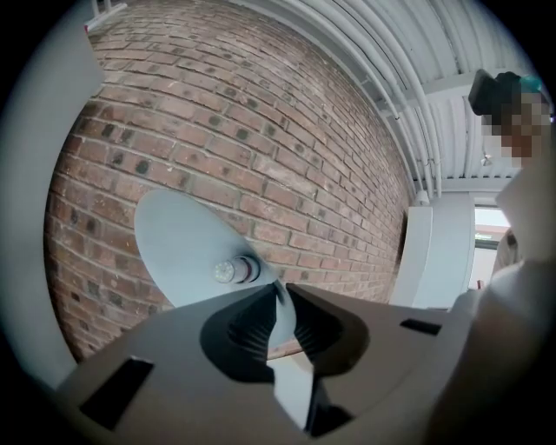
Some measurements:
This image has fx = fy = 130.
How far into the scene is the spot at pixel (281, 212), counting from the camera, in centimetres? approx. 38.6 cm
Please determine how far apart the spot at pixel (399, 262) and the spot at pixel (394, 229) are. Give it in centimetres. approx. 61.8 cm
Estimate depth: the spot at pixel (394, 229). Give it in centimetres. approx. 97.3 cm
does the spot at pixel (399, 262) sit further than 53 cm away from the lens yes
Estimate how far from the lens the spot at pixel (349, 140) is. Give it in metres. approx. 0.548 m
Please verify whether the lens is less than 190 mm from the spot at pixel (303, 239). no
